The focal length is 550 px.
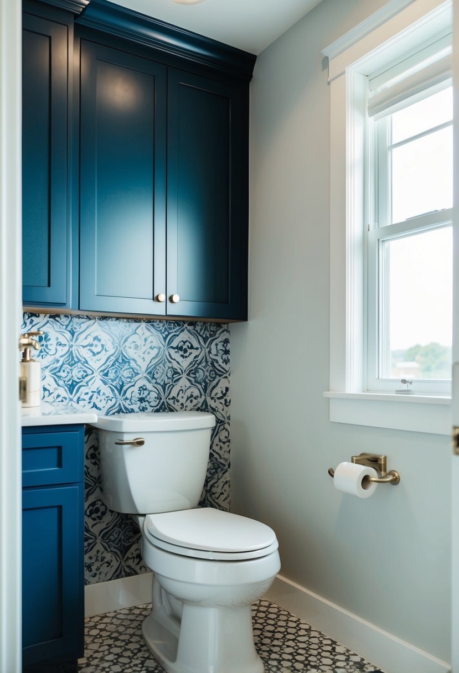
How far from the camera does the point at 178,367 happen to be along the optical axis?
246cm

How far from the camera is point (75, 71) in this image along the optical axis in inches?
79.6

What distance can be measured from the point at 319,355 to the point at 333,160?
0.71 meters

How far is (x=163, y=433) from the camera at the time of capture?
6.72 feet

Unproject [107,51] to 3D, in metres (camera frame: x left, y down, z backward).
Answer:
(0.47, -1.10, -2.11)

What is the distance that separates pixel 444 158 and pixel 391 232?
0.92 ft

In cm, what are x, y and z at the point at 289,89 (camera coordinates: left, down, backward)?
(-24, -101, -223)

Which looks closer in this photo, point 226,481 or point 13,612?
point 13,612

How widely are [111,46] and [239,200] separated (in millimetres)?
797

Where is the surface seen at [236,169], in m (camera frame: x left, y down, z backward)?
(-0.03, -0.75, -2.46)

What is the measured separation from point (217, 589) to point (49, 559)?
517 millimetres

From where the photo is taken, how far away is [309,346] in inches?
82.3

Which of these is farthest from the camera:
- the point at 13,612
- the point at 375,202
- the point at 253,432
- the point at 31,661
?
the point at 253,432

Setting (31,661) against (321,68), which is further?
(321,68)

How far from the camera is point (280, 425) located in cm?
225

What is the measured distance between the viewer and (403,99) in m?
1.79

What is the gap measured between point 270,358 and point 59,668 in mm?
1320

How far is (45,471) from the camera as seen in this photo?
5.47 feet

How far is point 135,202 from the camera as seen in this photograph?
7.11 feet

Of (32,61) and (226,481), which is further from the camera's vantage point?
(226,481)

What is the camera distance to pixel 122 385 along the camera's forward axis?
7.59ft

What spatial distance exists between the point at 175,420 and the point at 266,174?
1.12 meters

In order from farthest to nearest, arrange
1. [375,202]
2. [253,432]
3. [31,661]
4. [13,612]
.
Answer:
[253,432], [375,202], [31,661], [13,612]
